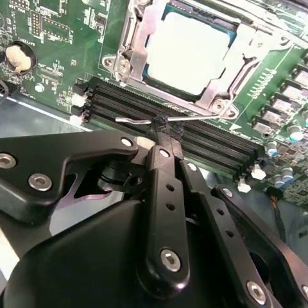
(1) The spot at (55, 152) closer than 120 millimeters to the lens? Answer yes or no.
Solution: yes
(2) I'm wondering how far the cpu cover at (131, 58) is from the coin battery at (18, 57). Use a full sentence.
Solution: The coin battery at (18, 57) and the cpu cover at (131, 58) sit about 88 millimeters from each other.
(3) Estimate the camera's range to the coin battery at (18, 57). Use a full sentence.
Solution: The scene depth at the coin battery at (18, 57) is 182 millimeters.
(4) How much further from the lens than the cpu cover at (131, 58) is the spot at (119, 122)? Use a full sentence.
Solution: The depth gap between the cpu cover at (131, 58) and the farther spot at (119, 122) is 46 millimeters.
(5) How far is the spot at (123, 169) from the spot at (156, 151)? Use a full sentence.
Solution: The distance of the spot at (123, 169) from the spot at (156, 151) is about 18 millimeters.
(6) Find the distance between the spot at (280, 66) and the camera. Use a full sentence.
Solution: Looking through the camera, the spot at (280, 66) is about 155 millimeters away.
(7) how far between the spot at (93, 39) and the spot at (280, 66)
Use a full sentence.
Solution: The real-world distance between the spot at (93, 39) and the spot at (280, 66) is approximately 119 millimeters.
